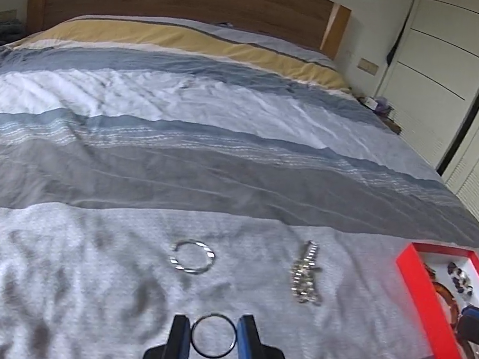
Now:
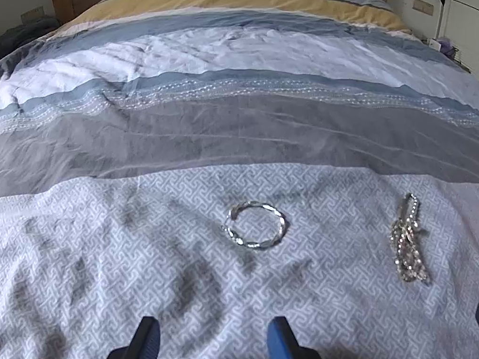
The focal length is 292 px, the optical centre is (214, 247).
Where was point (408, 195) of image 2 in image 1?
[309, 242]
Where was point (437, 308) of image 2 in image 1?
[325, 322]
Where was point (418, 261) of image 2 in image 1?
[311, 289]
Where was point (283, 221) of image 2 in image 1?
[212, 255]
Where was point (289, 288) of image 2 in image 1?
[214, 301]
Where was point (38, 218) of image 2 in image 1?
[21, 231]
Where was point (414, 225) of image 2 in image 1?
[310, 264]
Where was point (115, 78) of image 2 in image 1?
[80, 111]
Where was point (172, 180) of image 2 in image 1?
[131, 216]
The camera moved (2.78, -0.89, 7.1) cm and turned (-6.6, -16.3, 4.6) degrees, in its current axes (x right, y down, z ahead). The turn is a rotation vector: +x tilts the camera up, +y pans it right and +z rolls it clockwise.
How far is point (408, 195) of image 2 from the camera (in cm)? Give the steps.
In image 1: (309, 242)
Lens distortion: too large to triangulate
Depth ~ 20.6 cm
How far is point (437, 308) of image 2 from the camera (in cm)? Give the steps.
In image 1: (325, 322)
Lens distortion: too large to triangulate
Depth ~ 14.8 cm
